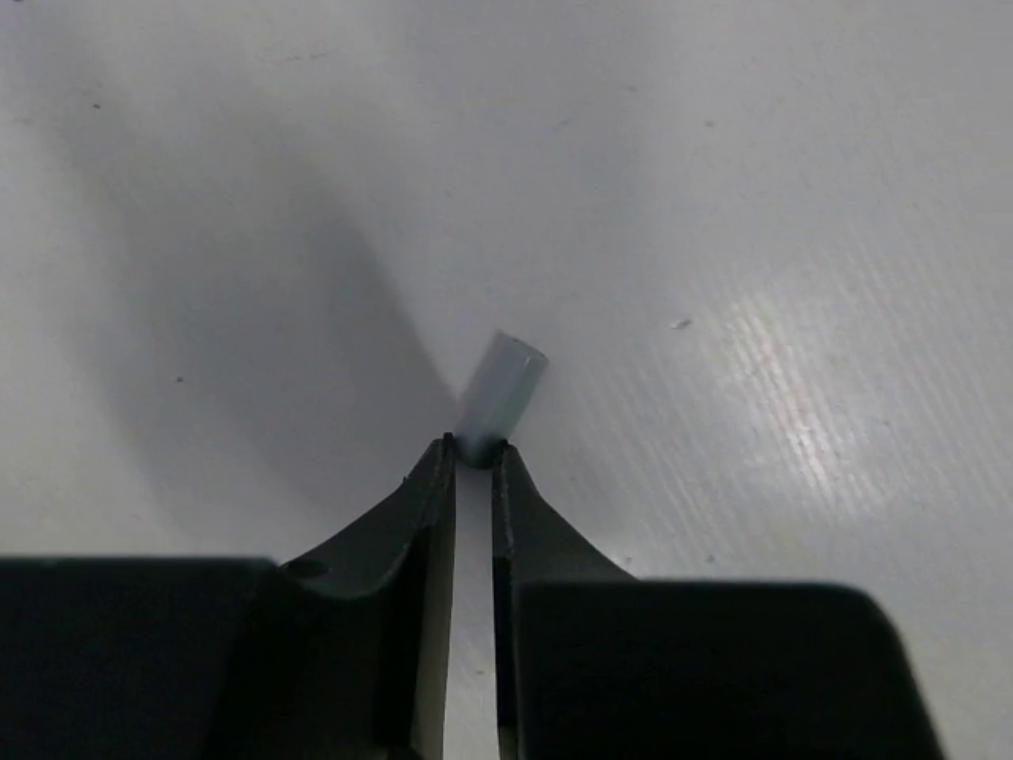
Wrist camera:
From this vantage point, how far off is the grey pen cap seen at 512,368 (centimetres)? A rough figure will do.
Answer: In camera coordinates, the grey pen cap seen at 512,368 has a depth of 15 cm.
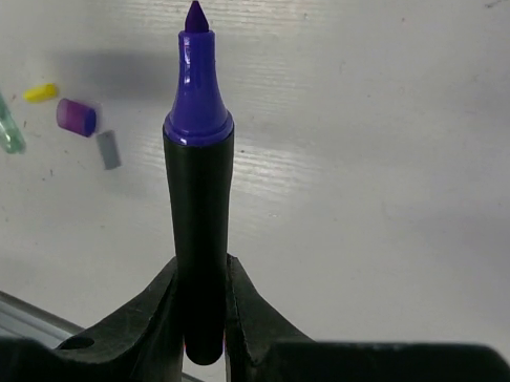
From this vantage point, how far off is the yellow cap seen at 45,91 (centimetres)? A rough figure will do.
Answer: In camera coordinates, the yellow cap seen at 45,91 has a depth of 36 cm.
